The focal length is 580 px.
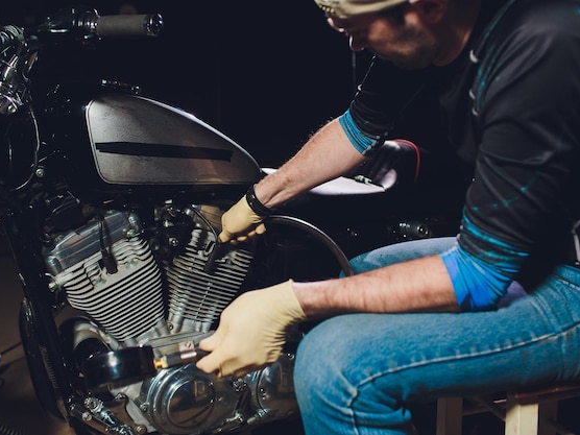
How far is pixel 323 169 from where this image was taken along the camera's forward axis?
55.9 inches

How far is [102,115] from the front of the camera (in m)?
1.22

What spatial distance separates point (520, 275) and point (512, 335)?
169 millimetres

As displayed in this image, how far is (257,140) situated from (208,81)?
18.9 inches

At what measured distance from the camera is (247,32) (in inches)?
141

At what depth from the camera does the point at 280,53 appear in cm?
363

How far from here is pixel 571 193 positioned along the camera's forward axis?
0.97 metres

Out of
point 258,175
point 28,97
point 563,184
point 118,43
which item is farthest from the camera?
point 118,43

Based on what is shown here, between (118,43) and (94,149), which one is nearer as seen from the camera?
(94,149)

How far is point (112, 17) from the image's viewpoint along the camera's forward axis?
118 cm

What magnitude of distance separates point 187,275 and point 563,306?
0.83 m

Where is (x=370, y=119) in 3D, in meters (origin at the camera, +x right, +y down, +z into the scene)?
(0.19, -0.23, 1.36)

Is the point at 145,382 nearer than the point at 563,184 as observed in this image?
No

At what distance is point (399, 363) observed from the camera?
94 cm

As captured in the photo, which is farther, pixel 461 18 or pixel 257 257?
pixel 257 257

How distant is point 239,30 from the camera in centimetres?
359

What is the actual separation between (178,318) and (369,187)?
60 cm

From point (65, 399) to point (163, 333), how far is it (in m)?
0.26

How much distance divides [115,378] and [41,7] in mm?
2836

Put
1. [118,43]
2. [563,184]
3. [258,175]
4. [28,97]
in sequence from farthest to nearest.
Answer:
1. [118,43]
2. [258,175]
3. [28,97]
4. [563,184]

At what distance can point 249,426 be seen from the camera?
1.52 m

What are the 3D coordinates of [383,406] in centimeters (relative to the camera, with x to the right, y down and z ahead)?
(15, 31, 96)

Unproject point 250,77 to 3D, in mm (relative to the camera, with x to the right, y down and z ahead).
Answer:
(-246, -880, 3666)
